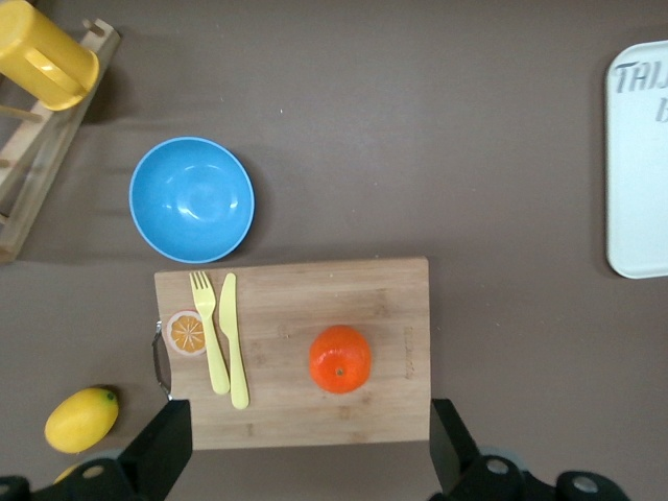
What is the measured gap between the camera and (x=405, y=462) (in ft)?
1.76

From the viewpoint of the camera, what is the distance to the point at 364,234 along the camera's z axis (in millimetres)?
490

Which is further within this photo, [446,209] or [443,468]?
[446,209]

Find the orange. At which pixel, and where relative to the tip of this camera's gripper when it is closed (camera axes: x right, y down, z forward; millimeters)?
(340, 357), offset (14, 50, 278)

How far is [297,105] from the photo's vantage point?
1.531ft

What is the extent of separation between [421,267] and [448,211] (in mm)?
75

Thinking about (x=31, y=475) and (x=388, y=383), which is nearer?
(x=388, y=383)

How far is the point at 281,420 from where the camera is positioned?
515mm

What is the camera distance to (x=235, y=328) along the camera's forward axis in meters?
0.49

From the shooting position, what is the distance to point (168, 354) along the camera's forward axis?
0.50 m

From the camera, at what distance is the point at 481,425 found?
0.53 metres

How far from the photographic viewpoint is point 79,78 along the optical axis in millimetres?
388

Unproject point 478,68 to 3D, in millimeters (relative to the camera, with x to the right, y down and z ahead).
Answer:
(161, -213, 457)

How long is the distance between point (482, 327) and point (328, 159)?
0.926 feet

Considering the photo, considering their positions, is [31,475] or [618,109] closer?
[618,109]

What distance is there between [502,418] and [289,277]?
333 mm

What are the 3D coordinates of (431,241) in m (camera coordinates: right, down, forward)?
(0.114, -0.016, 0.490)

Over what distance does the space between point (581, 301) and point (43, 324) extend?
0.68m
